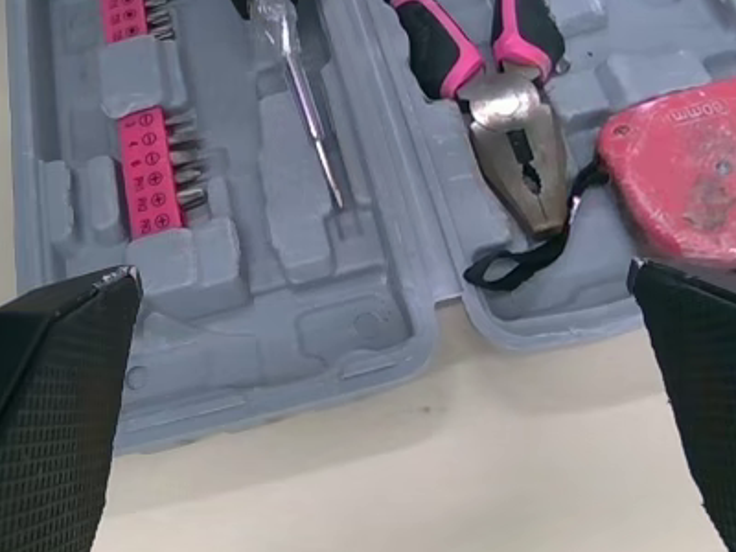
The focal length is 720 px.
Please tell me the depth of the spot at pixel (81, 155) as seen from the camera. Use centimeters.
approximately 24.0 cm

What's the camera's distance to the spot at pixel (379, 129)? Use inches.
approximately 8.7 in

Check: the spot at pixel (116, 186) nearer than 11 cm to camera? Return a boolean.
false

